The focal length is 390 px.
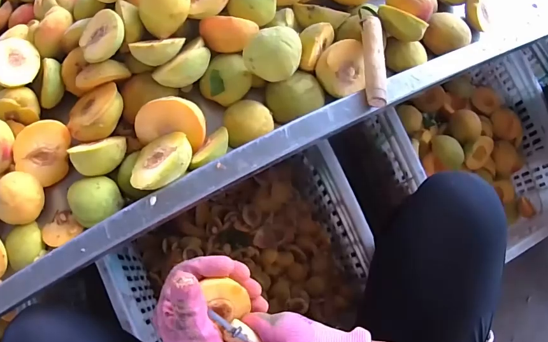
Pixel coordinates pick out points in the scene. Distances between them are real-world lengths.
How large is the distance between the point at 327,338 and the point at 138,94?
30.7 cm

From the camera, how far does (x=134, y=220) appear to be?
0.336m

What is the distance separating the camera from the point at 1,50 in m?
0.338

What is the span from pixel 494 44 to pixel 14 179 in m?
0.575

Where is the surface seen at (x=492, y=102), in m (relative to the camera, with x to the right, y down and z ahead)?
(0.442, -0.152, 0.707)

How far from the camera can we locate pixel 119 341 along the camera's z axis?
38.2cm

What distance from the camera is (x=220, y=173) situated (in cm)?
35.3

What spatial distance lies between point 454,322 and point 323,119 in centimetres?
24.6

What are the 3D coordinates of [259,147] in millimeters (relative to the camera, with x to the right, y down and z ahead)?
(-13, -22, 365)

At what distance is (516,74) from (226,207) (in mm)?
632

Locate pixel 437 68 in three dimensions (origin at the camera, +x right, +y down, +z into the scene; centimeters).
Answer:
(18.1, -11.9, 40.3)

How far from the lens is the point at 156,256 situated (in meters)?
0.665

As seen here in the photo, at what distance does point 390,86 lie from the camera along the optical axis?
15.60 inches

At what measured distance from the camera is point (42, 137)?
354 mm

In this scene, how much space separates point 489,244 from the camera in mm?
350

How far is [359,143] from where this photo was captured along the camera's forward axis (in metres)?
0.742
